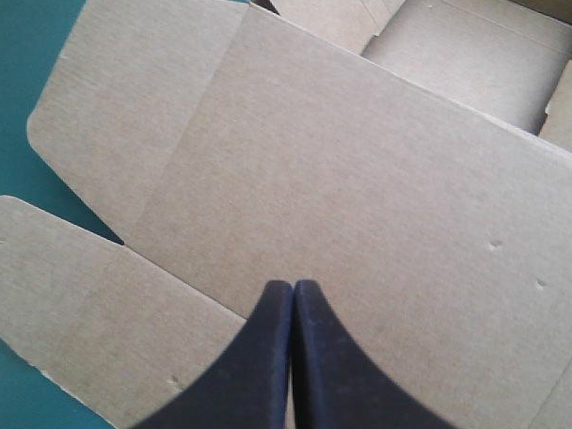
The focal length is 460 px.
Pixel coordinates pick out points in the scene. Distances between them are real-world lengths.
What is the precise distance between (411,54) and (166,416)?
388mm

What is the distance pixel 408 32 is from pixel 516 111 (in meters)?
0.112

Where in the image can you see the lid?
[364, 176]

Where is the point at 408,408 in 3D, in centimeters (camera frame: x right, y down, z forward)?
(1.8, 2.8, 6.9)

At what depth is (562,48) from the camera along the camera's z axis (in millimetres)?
395

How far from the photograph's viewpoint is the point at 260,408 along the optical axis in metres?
0.067

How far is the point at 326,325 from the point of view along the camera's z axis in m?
0.096

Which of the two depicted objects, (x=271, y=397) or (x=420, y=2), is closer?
(x=271, y=397)

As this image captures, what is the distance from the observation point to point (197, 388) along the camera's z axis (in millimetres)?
73

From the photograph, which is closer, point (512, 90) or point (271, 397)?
point (271, 397)

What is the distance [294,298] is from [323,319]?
0.037ft

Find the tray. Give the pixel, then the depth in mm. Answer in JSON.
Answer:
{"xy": [467, 63], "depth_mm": 390}

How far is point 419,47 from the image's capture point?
0.395m

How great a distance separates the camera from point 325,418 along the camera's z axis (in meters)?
0.065

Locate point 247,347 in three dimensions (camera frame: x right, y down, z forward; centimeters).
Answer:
(-0.7, 2.4, 8.6)

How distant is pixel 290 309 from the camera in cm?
10.2

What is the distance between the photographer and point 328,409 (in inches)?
2.65
